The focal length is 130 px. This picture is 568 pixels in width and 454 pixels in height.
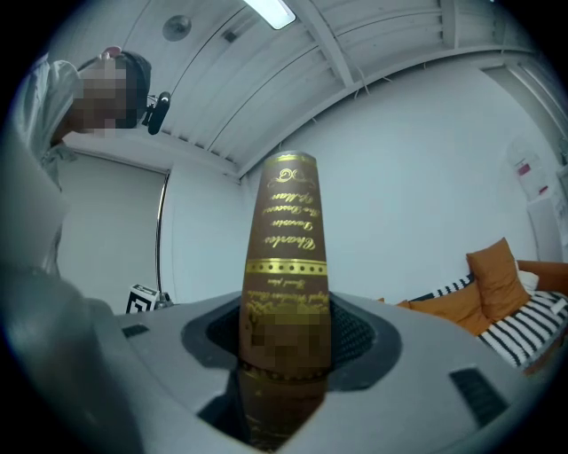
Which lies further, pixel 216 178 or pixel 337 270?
pixel 216 178

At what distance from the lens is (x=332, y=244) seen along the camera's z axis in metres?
1.171

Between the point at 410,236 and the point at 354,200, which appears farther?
the point at 354,200

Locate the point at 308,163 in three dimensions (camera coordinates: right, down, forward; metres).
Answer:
(0.019, -0.054, 0.112)

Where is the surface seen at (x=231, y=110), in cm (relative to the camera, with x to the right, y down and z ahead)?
(-63.5, -130.9, 119.5)

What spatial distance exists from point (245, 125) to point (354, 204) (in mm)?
1585

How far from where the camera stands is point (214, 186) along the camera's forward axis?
159.1 cm

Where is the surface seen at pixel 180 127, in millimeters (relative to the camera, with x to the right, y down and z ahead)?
(-1267, -1164, 1138)

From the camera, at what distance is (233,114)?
1255mm

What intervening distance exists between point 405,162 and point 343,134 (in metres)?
0.702

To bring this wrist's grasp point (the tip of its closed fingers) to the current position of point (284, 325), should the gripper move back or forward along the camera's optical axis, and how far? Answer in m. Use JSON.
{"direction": "back", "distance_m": 0.038}

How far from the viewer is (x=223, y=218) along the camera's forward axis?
1.533 metres

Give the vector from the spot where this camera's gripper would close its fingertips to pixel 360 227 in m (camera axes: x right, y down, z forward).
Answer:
(0.629, -0.028, 0.938)

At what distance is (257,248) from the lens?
9.2 cm

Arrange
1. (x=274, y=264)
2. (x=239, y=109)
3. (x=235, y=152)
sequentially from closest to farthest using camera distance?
1. (x=274, y=264)
2. (x=239, y=109)
3. (x=235, y=152)

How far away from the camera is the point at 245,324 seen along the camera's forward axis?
0.075 m

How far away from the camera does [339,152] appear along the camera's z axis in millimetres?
1231

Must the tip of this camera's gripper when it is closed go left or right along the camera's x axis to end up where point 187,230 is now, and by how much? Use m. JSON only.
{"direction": "left", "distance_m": 0.974}

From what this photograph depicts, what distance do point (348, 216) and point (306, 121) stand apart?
1.242 meters

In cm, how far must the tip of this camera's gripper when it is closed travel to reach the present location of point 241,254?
156.4

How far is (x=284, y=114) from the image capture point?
1411mm

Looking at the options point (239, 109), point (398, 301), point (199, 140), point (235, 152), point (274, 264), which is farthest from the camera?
point (235, 152)

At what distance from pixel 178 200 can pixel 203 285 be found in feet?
2.926

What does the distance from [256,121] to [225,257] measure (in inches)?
66.20

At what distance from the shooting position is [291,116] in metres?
1.392

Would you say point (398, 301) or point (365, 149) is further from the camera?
point (365, 149)

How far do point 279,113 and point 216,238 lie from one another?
166.8 cm
